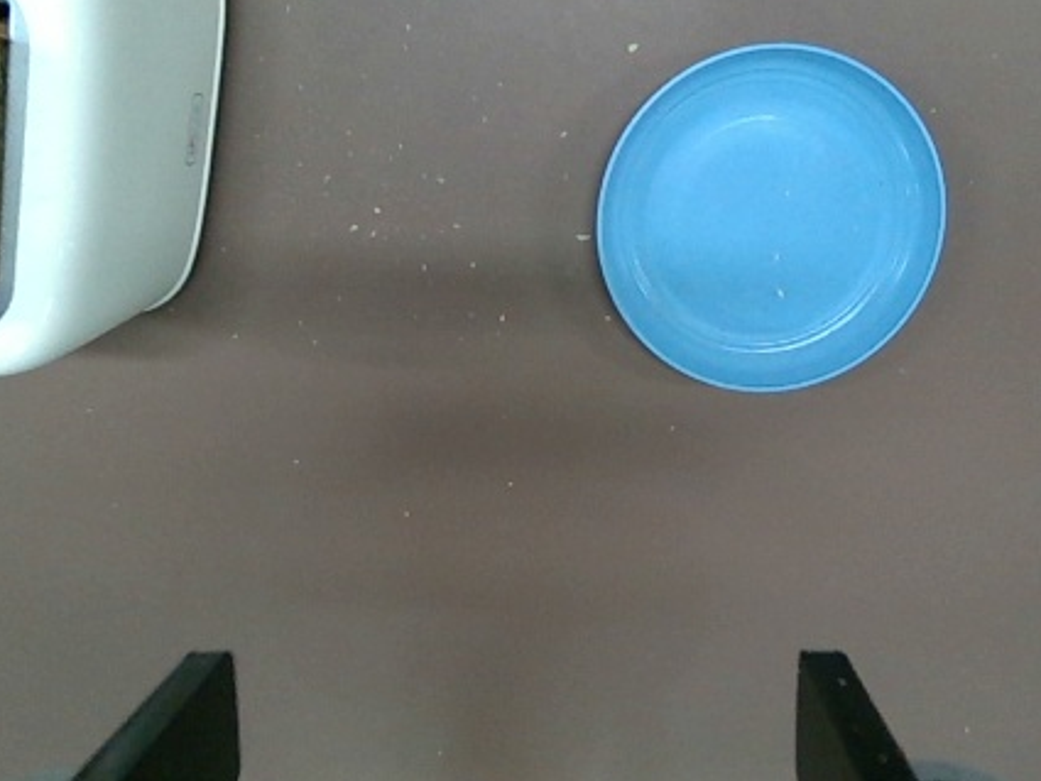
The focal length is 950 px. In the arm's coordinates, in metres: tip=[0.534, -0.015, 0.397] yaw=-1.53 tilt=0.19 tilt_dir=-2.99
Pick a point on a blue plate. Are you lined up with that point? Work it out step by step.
Blue plate: pixel (770, 216)
Spot straight below the gripper: (546, 225)
Offset right in the picture: about 0.129 m
Offset up in the picture: about 0.003 m
Picture right, in the arm's axes = (cos(yaw), sin(yaw)) = (cos(-1.53), sin(-1.53)) = (0.041, -0.999)
Picture up, in the arm's axes = (-sin(yaw), cos(yaw)) = (0.999, 0.041)
Move = offset right * picture right + offset up * picture up = 0.129 * (0.041, -0.999) + 0.003 * (0.999, 0.041) = (0.008, -0.129) m
Target = tip + move = (0.534, -0.015) + (0.008, -0.129) = (0.542, -0.144) m
Length of the move = sqrt(0.008^2 + (-0.129)^2) = 0.129 m
Lined up (within 0.02 m)? 0.129 >= 0.02, so no
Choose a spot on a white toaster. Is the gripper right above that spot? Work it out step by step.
White toaster: pixel (111, 82)
Spot straight below the gripper: (546, 225)
Offset right in the picture: about -0.175 m
Offset up in the picture: about 0.091 m
Picture right, in the arm's axes = (cos(yaw), sin(yaw)) = (cos(-1.53), sin(-1.53)) = (0.041, -0.999)
Picture up, in the arm's axes = (-sin(yaw), cos(yaw)) = (0.999, 0.041)
Move = offset right * picture right + offset up * picture up = -0.175 * (0.041, -0.999) + 0.091 * (0.999, 0.041) = (0.084, 0.179) m
Target = tip + move = (0.534, -0.015) + (0.084, 0.179) = (0.618, 0.164) m
Length of the move = sqrt(0.084^2 + 0.179^2) = 0.198 m
Lined up (within 0.02 m)? 0.198 >= 0.02, so no
